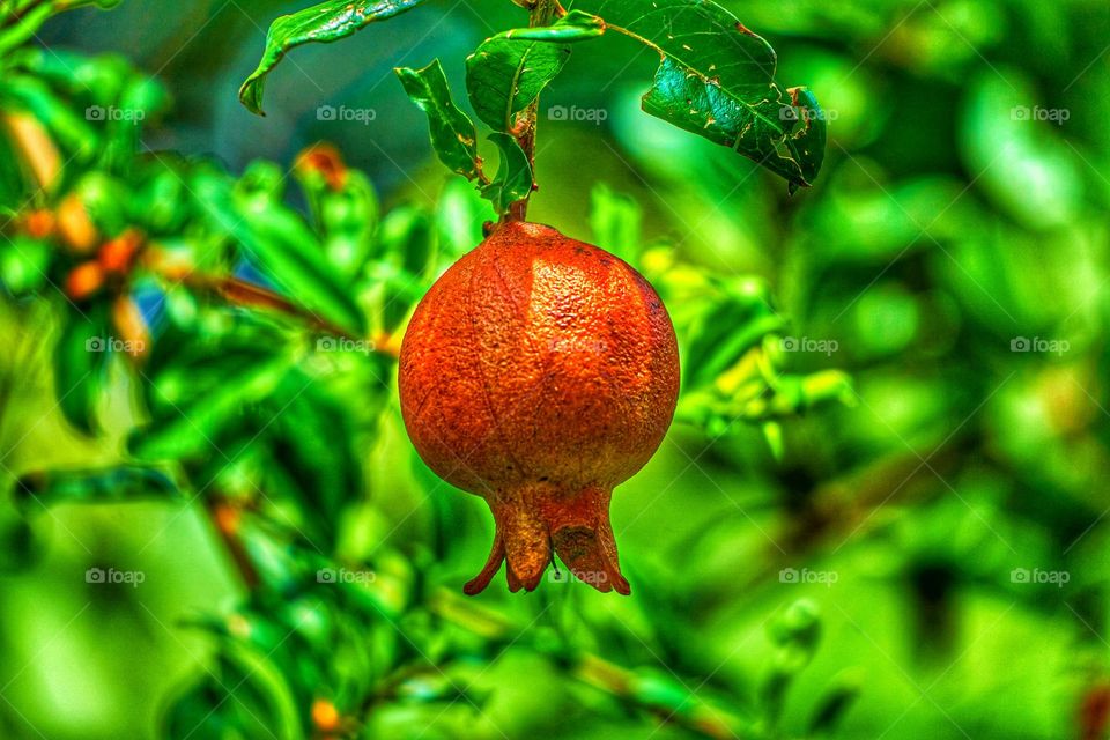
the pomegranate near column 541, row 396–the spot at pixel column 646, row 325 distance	3.7 cm
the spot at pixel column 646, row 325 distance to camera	47.7 cm
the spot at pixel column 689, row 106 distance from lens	46.5 cm
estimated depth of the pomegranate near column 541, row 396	46.0 cm
